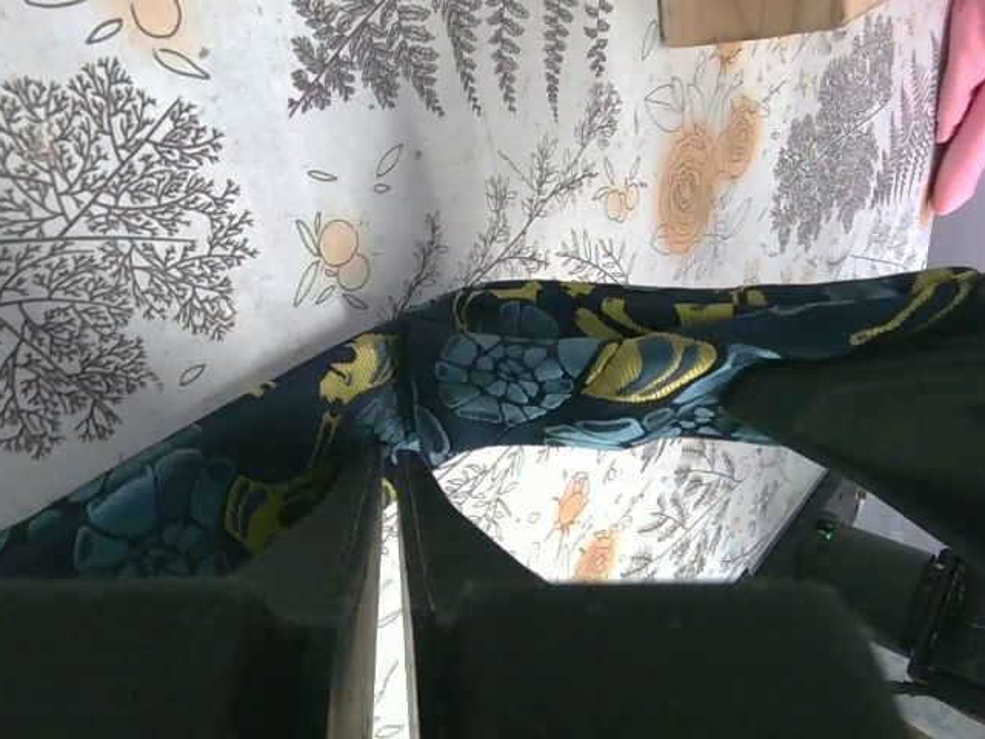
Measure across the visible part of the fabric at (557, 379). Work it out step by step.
True size ≈ 15.8 cm
Opposite edges: (53, 504), (976, 276)
Apparent size = √((976 − 53)² + (504 − 276)²) = 951 px
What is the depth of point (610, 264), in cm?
21.1
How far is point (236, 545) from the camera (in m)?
0.125
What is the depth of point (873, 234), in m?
0.398
